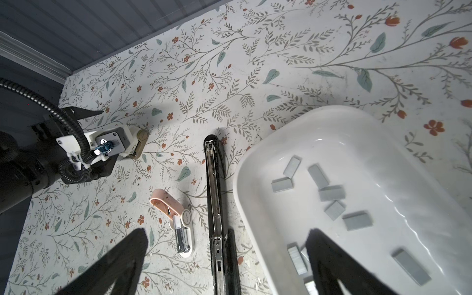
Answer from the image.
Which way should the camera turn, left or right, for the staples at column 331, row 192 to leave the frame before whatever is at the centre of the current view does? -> left
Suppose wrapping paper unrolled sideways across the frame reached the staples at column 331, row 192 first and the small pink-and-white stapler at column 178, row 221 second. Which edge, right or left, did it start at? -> right
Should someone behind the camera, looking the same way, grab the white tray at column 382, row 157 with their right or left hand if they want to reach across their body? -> left
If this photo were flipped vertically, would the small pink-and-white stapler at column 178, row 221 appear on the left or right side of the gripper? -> left
